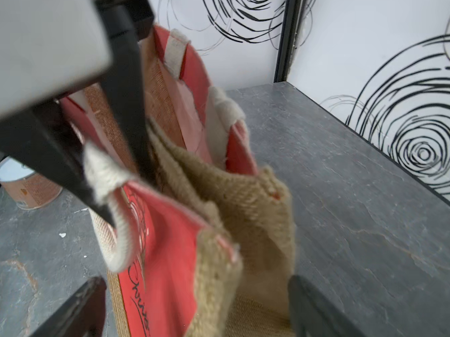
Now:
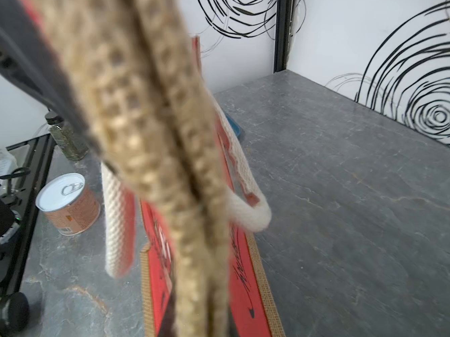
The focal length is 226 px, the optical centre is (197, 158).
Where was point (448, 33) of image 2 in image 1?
[443, 69]
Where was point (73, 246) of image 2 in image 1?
[25, 221]
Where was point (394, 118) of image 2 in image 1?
[380, 148]
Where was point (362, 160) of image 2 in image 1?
[333, 185]
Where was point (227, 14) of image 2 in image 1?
[231, 16]
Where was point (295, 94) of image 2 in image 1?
[287, 107]
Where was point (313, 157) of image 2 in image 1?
[285, 174]
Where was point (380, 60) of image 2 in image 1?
[374, 86]
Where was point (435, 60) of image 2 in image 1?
[426, 95]
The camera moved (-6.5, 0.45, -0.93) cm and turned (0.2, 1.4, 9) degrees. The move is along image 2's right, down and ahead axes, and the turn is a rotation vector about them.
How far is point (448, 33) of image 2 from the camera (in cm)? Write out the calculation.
Match in image 1: (443, 69)
Lens distortion: small, but non-square pixels can throw off triangulation
Depth ≈ 38.1 cm
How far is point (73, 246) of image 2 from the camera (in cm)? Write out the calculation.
Match in image 1: (25, 221)
Lens distortion: small, but non-square pixels can throw off triangulation
Depth ≈ 35.6 cm
